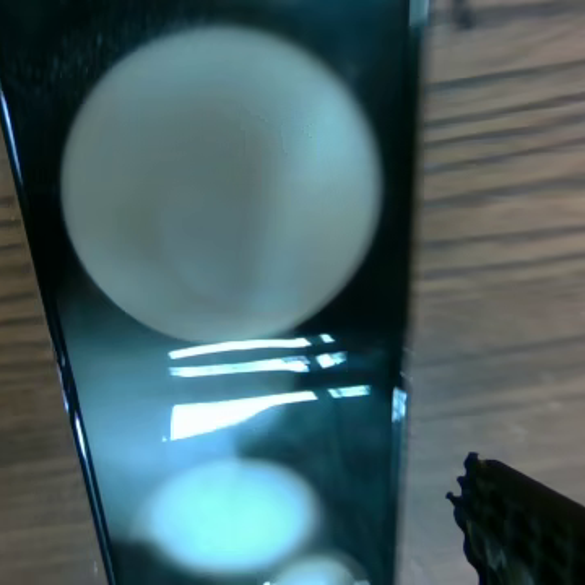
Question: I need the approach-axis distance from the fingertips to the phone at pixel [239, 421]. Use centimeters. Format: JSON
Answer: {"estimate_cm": 1.9}

